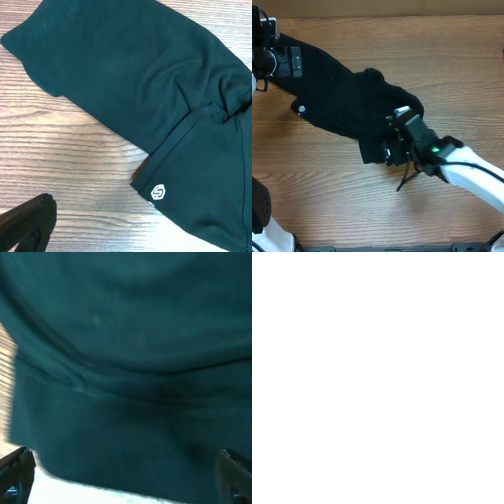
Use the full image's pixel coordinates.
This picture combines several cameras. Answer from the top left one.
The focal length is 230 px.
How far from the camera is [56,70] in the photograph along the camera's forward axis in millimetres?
305

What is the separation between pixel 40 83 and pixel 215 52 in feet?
0.76

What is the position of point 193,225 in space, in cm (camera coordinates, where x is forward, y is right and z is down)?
(28.0, 8.6, 12.8)

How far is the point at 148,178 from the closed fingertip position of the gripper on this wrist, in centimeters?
19.8

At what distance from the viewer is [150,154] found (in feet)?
0.96

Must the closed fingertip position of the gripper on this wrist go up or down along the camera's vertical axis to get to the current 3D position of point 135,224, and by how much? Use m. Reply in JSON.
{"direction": "down", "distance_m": 0.090}

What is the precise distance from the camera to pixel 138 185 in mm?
289

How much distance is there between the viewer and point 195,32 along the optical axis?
29.2 cm

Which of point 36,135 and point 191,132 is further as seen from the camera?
point 36,135

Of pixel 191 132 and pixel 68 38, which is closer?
pixel 191 132

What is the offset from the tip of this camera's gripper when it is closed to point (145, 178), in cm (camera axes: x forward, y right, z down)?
(19.6, 1.0, 3.2)

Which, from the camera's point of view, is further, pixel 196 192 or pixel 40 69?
pixel 40 69

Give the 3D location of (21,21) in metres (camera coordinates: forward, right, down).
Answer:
(0.319, -0.133, -0.135)

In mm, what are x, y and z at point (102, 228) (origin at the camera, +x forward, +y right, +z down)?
(292, -28, 127)

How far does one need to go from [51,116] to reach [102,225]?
0.498 ft

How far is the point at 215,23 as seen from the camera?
0.962 ft

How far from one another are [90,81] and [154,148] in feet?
0.39

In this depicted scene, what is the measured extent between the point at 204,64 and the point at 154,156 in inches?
5.47

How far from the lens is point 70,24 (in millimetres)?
309

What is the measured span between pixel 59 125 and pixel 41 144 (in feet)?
0.10

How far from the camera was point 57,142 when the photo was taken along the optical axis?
30.4cm

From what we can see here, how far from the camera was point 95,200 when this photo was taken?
29.5cm

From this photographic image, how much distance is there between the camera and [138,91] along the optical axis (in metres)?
0.30

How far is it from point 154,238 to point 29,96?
0.24m

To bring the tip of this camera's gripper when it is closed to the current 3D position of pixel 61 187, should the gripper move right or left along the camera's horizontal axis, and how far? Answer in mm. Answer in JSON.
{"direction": "left", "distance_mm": 94}
